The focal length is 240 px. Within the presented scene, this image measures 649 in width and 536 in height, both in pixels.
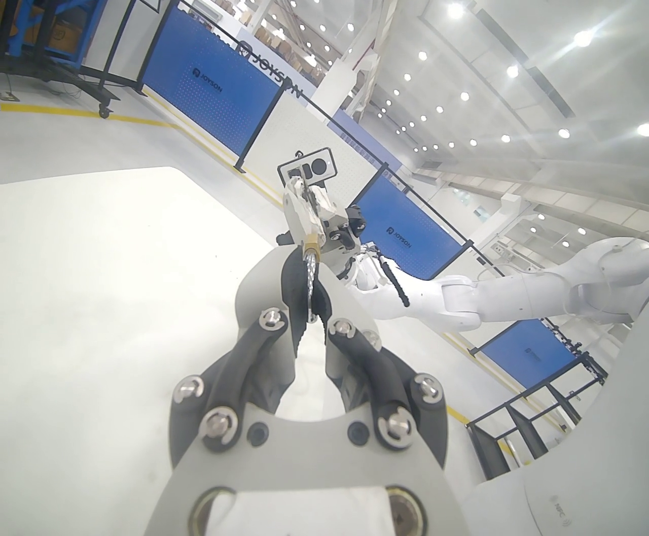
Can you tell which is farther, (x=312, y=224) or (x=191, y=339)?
(x=191, y=339)

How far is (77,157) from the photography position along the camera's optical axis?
138.6 cm

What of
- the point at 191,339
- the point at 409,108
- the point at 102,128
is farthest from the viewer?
the point at 409,108

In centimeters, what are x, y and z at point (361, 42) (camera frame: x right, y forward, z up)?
(86.1, 433.8, 423.3)

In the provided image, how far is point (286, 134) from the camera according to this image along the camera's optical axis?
9.265ft

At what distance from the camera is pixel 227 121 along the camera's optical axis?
283.9 cm

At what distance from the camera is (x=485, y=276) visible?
325.2 cm

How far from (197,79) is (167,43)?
497 millimetres

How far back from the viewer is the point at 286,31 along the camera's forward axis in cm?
547.9

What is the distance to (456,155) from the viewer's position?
6.21 metres

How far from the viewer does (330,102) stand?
4.86 meters

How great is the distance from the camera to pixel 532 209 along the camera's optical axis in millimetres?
4862

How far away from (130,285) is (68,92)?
274.8 cm

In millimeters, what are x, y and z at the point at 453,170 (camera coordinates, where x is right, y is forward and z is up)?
(3682, 6337, 2580)

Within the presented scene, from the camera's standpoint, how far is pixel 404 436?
0.06m

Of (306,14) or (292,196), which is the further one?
(306,14)

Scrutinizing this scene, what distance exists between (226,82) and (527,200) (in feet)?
19.07

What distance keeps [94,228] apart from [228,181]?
259.3 cm

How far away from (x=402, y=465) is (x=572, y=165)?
5.97 metres

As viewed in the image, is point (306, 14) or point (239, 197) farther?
point (306, 14)

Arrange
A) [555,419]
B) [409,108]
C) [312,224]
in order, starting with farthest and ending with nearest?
[409,108], [555,419], [312,224]

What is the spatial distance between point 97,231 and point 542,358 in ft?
17.04

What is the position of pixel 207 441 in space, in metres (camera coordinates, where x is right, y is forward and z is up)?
(-0.027, 0.058, -0.043)
